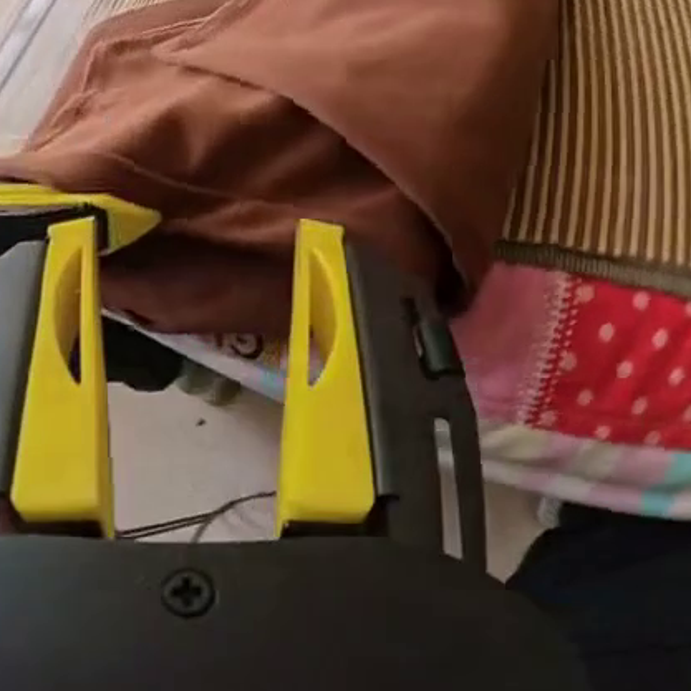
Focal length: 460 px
Prompt: Say the depth of the surface at (504, 272).
Response: 0.228 m

Prompt: Say the depth of the surface at (469, 322).
Response: 0.230 m

Prompt: Say the depth of the surface at (564, 433).
Response: 0.215 m

